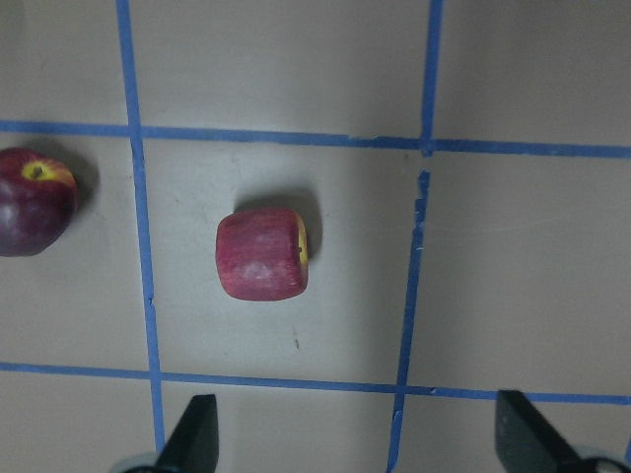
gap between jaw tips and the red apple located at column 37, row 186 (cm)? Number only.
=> 30.5
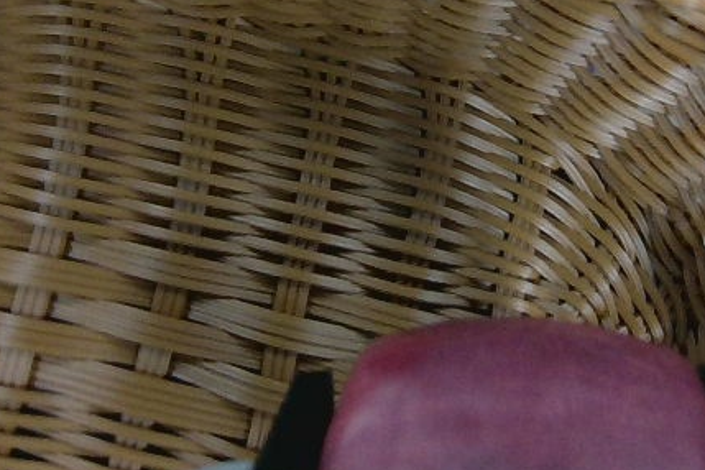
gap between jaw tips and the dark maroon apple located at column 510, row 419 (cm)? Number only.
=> 3.4
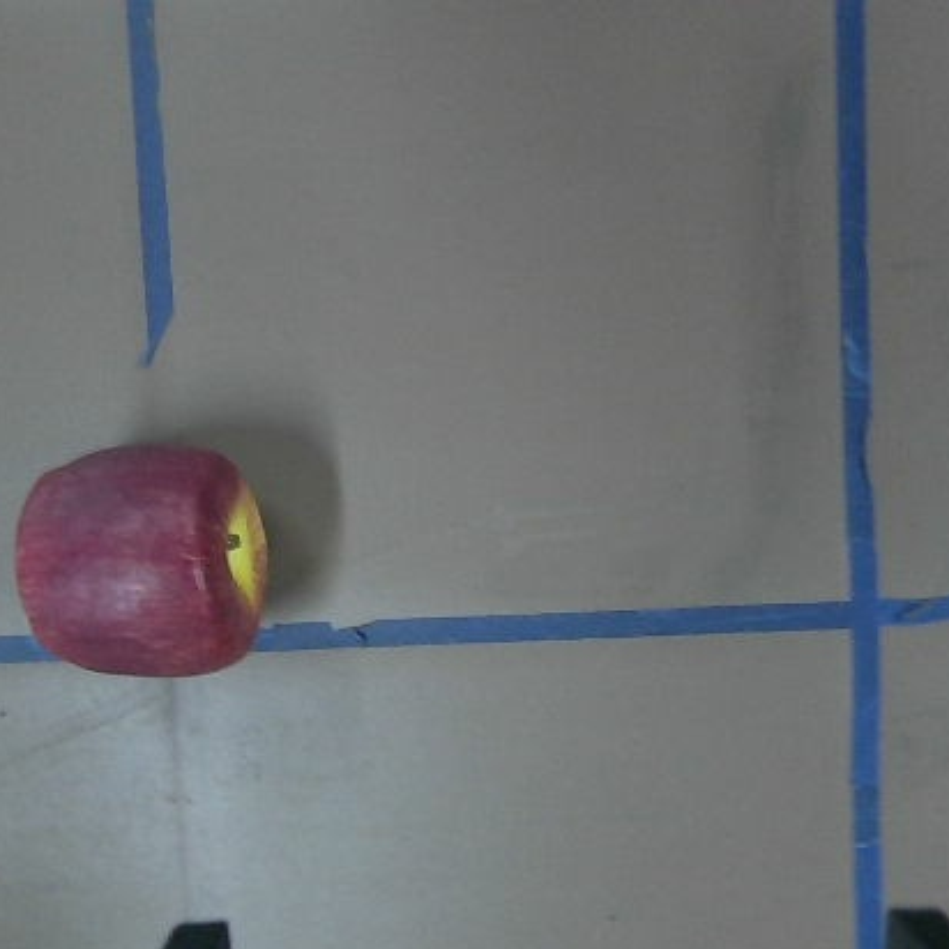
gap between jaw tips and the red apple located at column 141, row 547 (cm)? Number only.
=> 20.3
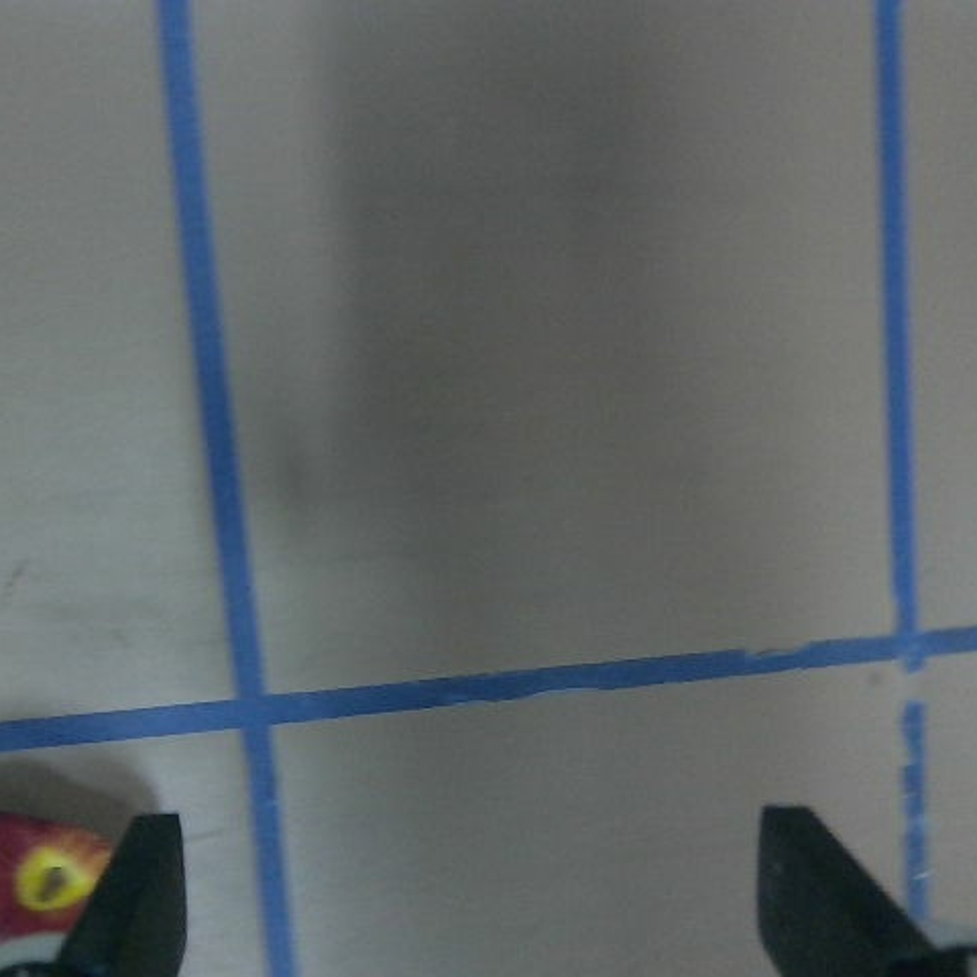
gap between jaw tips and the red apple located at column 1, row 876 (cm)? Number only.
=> 16.6
